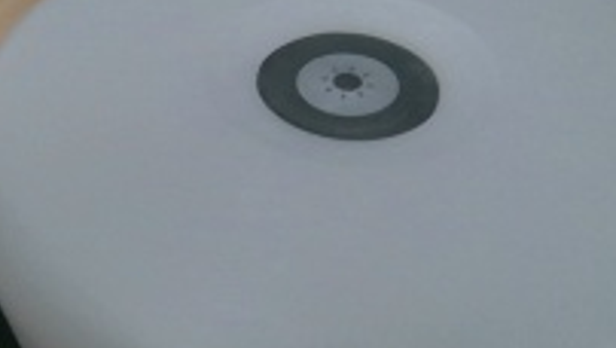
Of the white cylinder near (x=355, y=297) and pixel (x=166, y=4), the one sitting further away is pixel (x=166, y=4).
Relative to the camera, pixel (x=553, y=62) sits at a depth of 66 millimeters.
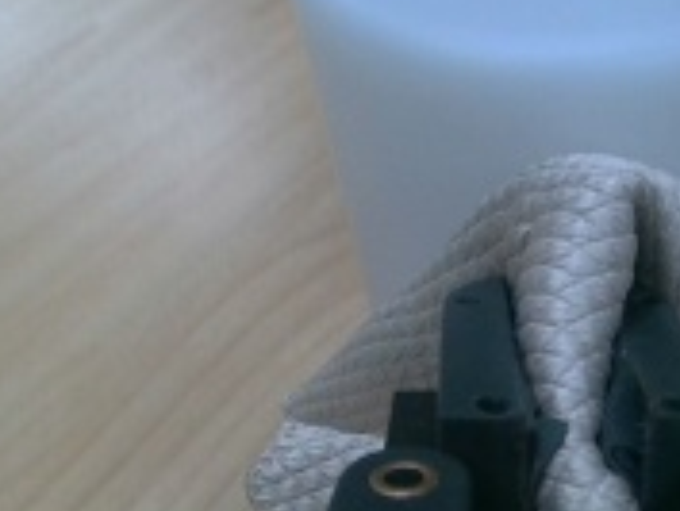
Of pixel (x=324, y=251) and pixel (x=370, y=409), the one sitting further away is pixel (x=324, y=251).
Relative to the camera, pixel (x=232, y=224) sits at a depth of 260 millimeters.
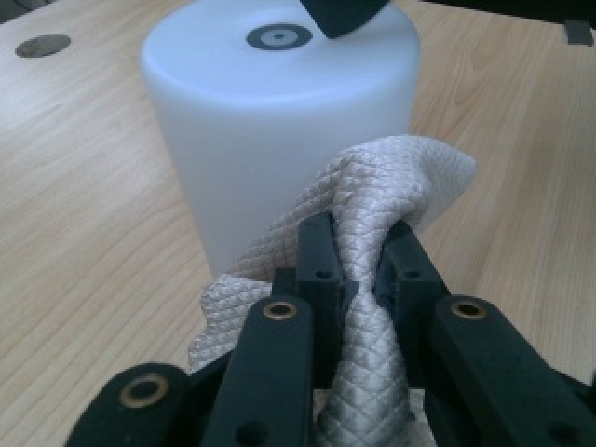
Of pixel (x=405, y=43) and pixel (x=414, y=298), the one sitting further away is pixel (x=405, y=43).
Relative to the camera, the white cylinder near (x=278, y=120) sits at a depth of 101 millimeters.
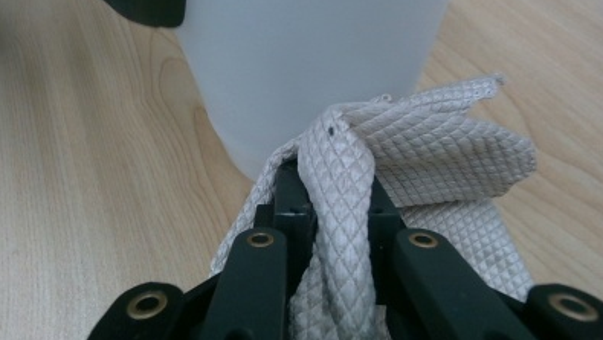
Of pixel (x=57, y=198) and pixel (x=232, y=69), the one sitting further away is pixel (x=57, y=198).
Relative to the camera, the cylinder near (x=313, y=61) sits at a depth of 86 millimeters.
